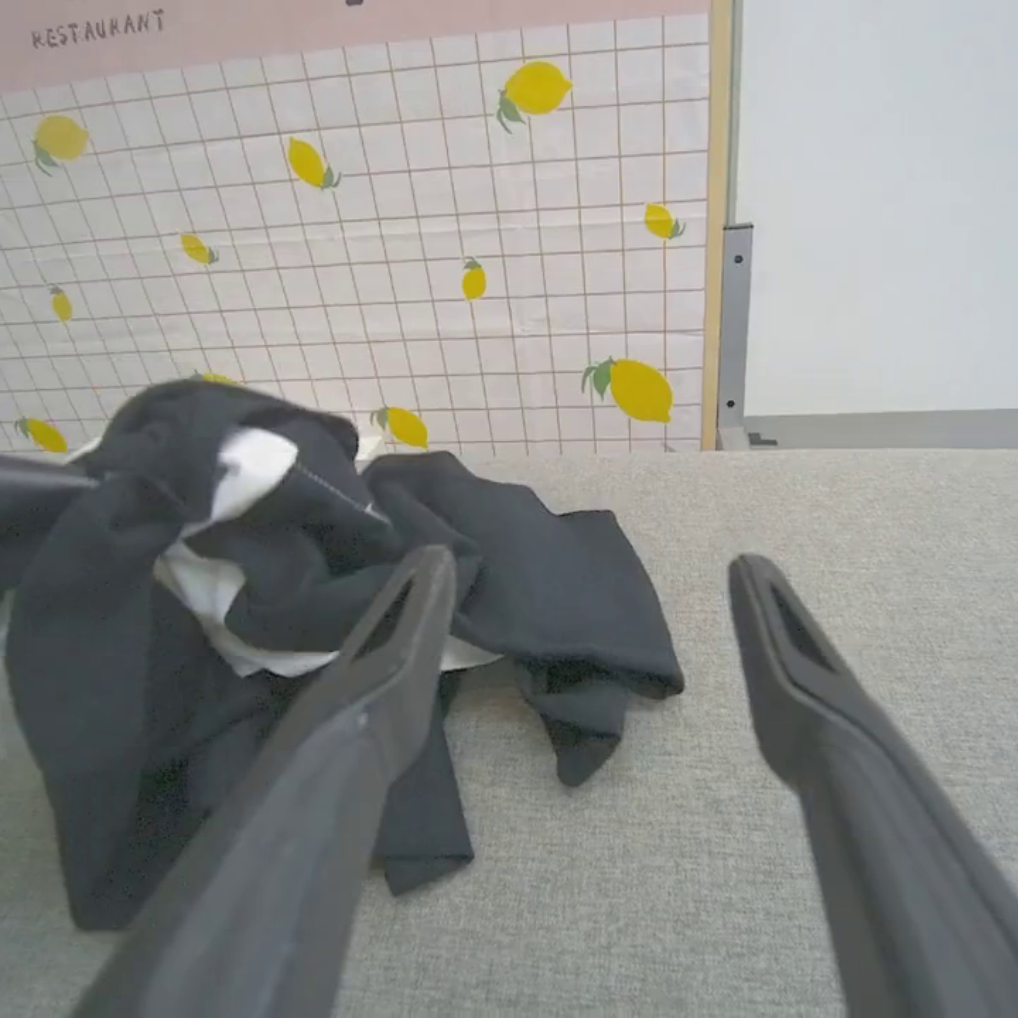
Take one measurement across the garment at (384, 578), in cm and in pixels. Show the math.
Physical size ~ 23.0 cm
Opposite edges: (12, 695), (602, 511)
Size in pixels = sqrt((602 - 12)**2 + (695 - 511)**2) = 618 px
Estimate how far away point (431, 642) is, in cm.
9.4
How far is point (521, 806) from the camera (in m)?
0.227
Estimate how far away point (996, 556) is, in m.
0.330
